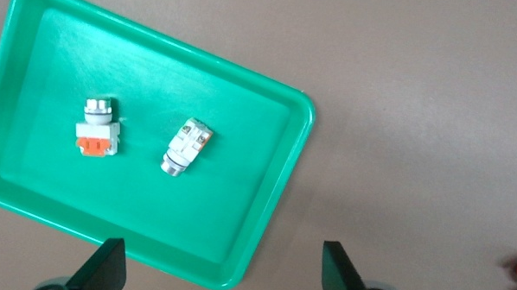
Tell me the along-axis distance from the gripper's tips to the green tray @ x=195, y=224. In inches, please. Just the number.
9
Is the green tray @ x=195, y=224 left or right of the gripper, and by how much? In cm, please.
5 left
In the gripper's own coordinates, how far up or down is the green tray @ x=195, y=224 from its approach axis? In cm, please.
7 down
